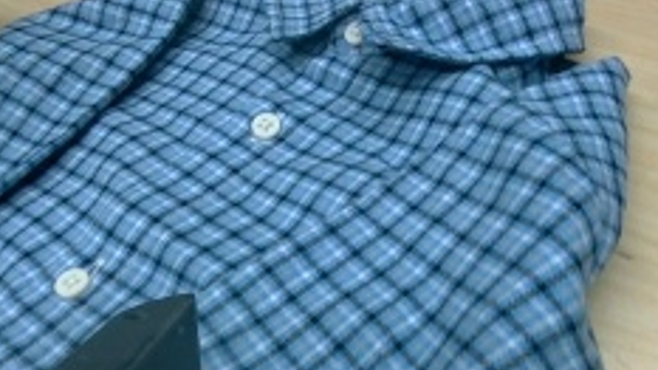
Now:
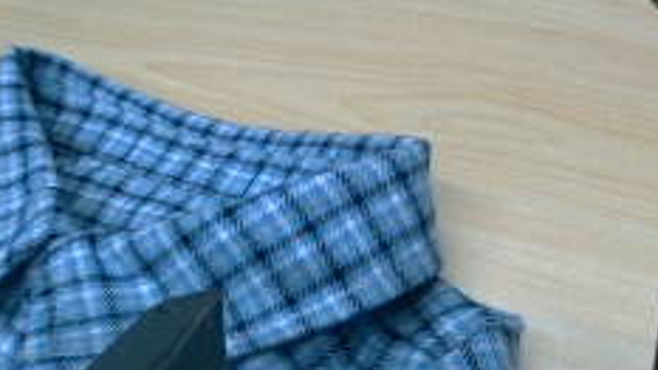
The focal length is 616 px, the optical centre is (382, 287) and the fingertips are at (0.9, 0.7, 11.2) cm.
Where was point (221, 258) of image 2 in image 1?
[465, 17]
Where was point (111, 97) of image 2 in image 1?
out of view
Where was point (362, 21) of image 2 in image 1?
out of view
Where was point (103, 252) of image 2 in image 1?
[391, 13]
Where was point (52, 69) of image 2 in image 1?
out of view
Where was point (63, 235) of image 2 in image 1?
[368, 2]
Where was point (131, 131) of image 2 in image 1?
out of view
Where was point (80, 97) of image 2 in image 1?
out of view
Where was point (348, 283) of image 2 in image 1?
[534, 39]
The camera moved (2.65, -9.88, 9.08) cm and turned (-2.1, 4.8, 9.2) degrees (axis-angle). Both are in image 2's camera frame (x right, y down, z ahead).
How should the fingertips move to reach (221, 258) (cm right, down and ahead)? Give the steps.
In image 1: (465, 17)
Lens distortion: small
Without the rotation = (465, 17) rotated by (2.1, -4.8, -9.2) degrees = (368, -15)
Disparity in y = -15 − 258 = -273 px
Pixels from centre = -15 − 287 = -302 px
Depth = (focal length × move down − pixels from centre × move ahead) ÷ disparity = (616 × (-9.88) − (-302) × 9.08) ÷ (-273) = (-6086.08 − (-2742.16)) ÷ (-273) = -3343.92 ÷ (-273) = 12.2 cm
Right of the camera = (x − centre x) × depth ÷ focal length = (221 − 382) × 12.2 ÷ 616 = -3.2 cm
Down from the camera = (y − centre y) × depth ÷ focal length = (258 − 287) × 12.2 ÷ 616 = -0.6 cm
Offset = (right, down, depth) − fingertips = (-3.2, -0.6, 12.2) − (0.9, 0.7, 11.2) = (-4.1, -1.3, 1.0) cm
Would the fingertips close on that exact spot? maybe
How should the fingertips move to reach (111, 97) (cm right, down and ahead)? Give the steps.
In image 1: out of view, so can't triangulate
Estimated depth ≈ 18.0 cm
Right of the camera = (x − centre x) × depth ÷ focal length = (111 − 382) × 18.0 ÷ 616 = -7.9 cm
Down from the camera = (y − centre y) × depth ÷ focal length = (97 − 287) × 18.0 ÷ 616 = -5.6 cm
Offset = (right, down, depth) − fingertips = (-7.9, -5.6, 18.0) − (0.9, 0.7, 11.2) = (-8.8, -6.3, 6.8) cm
Would the fingertips close on that exact spot? no
